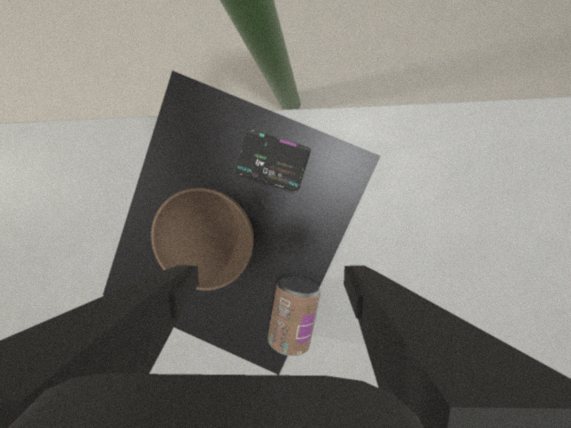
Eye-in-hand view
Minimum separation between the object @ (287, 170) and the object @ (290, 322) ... 155 mm
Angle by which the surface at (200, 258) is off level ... 42 deg
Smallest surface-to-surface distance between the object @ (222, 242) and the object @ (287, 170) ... 39 mm
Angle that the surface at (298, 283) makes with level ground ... 90 deg
